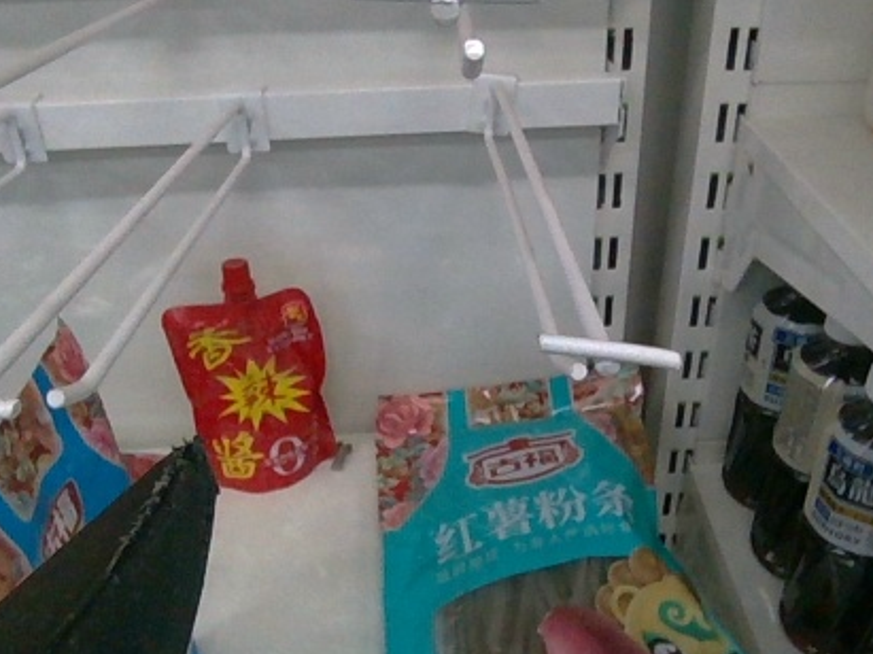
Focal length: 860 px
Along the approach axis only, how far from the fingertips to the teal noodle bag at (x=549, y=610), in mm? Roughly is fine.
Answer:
227 millimeters.
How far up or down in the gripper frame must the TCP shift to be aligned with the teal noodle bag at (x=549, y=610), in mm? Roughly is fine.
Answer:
307 millimeters down.
